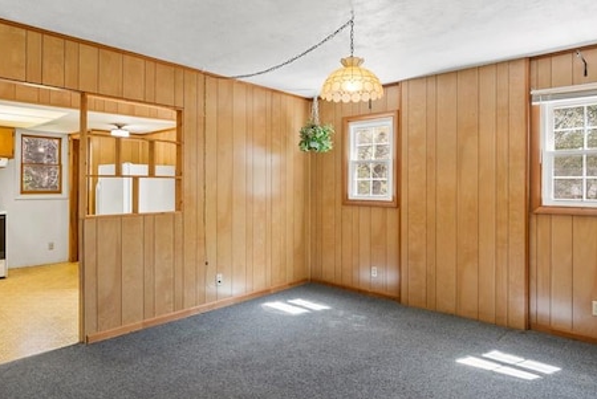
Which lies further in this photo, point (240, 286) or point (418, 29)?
point (240, 286)

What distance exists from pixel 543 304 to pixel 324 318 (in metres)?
1.99

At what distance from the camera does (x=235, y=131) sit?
4618mm

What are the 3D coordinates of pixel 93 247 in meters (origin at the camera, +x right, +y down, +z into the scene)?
(-1.73, 0.40, 3.45)

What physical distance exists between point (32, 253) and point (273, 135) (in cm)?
433

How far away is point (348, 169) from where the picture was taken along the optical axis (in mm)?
5271

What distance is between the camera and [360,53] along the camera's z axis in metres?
3.66

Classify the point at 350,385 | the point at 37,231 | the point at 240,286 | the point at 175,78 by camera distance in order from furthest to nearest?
the point at 37,231
the point at 240,286
the point at 175,78
the point at 350,385

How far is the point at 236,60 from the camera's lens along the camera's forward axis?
3.86m

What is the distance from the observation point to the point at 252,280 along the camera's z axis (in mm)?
4887

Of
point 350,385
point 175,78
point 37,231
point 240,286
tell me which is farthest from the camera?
point 37,231

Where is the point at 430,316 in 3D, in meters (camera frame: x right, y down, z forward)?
(1.34, 1.19, 4.32)

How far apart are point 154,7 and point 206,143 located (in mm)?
1765

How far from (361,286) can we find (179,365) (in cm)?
266

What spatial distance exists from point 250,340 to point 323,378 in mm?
899

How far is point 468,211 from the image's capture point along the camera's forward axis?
4.25 meters

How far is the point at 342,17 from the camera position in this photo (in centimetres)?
288

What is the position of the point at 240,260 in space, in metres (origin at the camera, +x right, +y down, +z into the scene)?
(-0.66, 0.69, 4.73)

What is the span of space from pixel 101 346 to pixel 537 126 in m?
4.26

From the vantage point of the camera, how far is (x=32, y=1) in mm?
2588

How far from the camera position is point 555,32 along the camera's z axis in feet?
10.5

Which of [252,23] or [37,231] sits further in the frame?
[37,231]

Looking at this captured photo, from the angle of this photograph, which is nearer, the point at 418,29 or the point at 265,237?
the point at 418,29
